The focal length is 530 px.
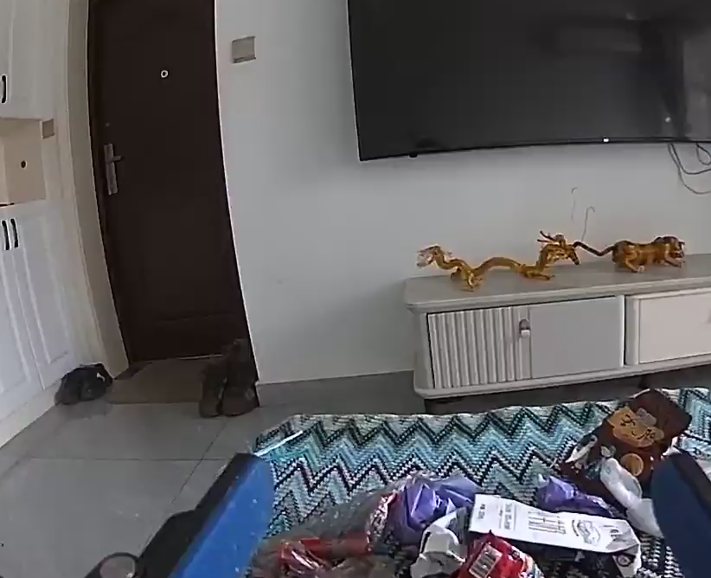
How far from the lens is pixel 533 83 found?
1.511 m

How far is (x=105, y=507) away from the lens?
1376 mm

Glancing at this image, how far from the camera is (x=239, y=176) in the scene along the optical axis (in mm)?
1770

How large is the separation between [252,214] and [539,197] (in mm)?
956

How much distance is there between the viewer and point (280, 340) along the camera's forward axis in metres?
1.874

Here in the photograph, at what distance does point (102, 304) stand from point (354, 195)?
158.2 cm

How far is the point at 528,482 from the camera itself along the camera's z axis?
47.6cm

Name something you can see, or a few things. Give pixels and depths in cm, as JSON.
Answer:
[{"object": "TV cabinet", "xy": [644, 317], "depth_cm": 140.1}, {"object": "printed paper slip", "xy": [549, 522], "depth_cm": 35.2}, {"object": "brown snack bag", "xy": [636, 429], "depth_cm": 44.5}, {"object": "large TV", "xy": [566, 31], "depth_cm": 145.6}]

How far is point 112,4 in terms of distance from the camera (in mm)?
2275

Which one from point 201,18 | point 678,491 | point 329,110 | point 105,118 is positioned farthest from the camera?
point 105,118

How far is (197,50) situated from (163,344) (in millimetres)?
1441

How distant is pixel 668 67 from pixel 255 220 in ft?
4.878

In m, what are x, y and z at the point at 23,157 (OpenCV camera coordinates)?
(-1.703, -0.652, 2.241)

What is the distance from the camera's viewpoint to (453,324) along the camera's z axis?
57.55 inches

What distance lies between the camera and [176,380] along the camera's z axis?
7.583ft

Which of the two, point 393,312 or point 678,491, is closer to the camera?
point 678,491

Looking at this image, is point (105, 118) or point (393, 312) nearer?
point (393, 312)

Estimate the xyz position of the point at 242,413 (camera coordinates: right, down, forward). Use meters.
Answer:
(-0.420, 0.441, 1.871)
